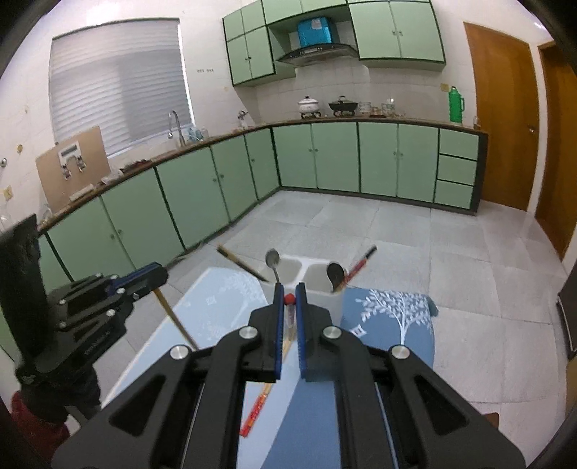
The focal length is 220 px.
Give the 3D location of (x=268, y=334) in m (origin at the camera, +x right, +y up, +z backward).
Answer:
(-0.008, -0.038, -0.078)

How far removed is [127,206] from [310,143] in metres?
1.71

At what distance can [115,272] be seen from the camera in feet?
3.60

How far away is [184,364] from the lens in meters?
0.06

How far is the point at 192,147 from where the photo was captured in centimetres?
143.0

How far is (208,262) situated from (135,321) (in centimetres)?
69.1

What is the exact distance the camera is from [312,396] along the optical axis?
11.14 inches

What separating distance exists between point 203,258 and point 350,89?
7.365 feet

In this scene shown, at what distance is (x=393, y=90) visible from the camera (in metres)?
1.74

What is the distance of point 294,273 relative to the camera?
1.273 feet

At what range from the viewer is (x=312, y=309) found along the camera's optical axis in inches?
3.81

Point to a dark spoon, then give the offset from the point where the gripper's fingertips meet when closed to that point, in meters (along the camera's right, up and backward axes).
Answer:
[335, 274], offset (0.078, -0.030, -0.235)

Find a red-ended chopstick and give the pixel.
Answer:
(289,310)

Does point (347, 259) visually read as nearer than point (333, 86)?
Yes

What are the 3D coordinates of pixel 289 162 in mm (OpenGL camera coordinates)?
(4, 780, -2299)

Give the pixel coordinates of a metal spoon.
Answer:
[273, 261]

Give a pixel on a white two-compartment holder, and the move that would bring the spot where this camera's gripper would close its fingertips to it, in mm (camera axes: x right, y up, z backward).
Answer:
[307, 274], offset (29, -29, -239)

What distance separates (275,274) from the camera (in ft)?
1.30

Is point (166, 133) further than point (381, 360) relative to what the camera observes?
Yes

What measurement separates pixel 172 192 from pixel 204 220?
1.208 ft

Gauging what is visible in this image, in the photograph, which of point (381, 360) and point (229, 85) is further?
point (229, 85)
